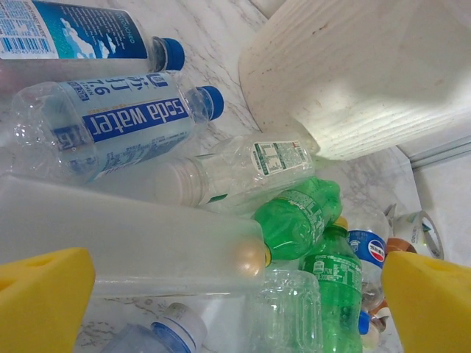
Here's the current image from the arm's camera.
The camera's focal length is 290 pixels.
Q: Which way should the end effector shift to line up with the blue-labelled bottle at (x=72, y=132), left or right?
A. left
B. right
A: A. left
Q: Would lining up on the blue label at (x=369, y=246) mean heading right?
A. No
B. Yes
A: B. Yes
Q: What's the left-right separation from the fingertips to the green bottle at (x=295, y=218)?
A. right 5.3 centimetres
B. left 5.3 centimetres
A: A. right 5.3 centimetres
Q: What's the remaining forward stroke to the blue-labelled bottle at (x=72, y=132)?
A. 13.1 centimetres
B. 37.6 centimetres
C. 22.2 centimetres
D. 7.7 centimetres
A: D. 7.7 centimetres
Q: Question for the scene: gripper goes 25 centimetres ahead in its facing direction — is the green bottle at (x=295, y=218) still beyond it?
A. Yes
B. No
A: B. No
Q: find the forward offset of the blue label at (x=369, y=246) from the fingertips along the gripper's axis
A. 13.7 centimetres
B. 19.5 centimetres
C. 9.6 centimetres
D. 6.8 centimetres
A: B. 19.5 centimetres
